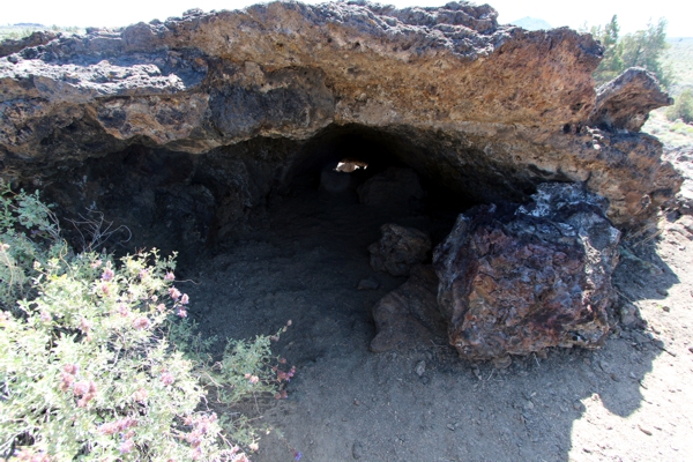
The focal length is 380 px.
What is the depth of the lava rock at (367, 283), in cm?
371.1
